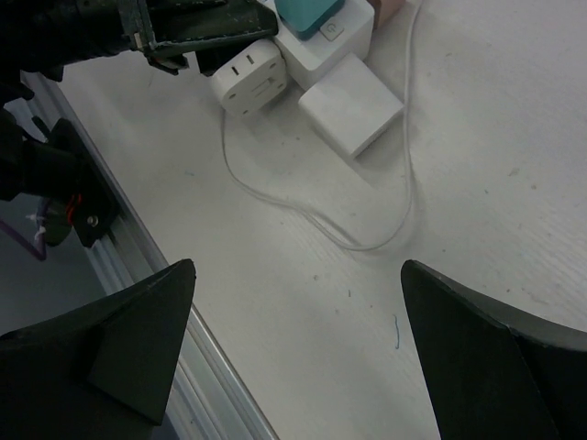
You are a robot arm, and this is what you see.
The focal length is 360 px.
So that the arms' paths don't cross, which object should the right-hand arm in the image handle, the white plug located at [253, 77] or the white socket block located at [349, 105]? the white socket block
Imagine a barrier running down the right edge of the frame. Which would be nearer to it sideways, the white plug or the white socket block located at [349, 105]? the white socket block
